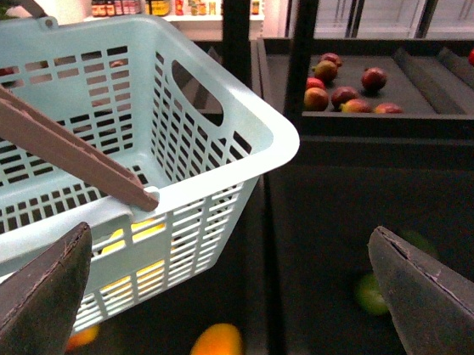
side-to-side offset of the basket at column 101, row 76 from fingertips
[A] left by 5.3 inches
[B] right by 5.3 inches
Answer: A
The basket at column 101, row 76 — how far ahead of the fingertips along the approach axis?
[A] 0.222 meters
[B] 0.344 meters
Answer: B
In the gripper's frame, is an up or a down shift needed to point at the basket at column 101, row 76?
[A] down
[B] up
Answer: A
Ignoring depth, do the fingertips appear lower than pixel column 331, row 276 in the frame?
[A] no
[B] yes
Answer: A
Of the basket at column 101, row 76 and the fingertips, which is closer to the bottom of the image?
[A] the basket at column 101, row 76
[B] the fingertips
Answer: B
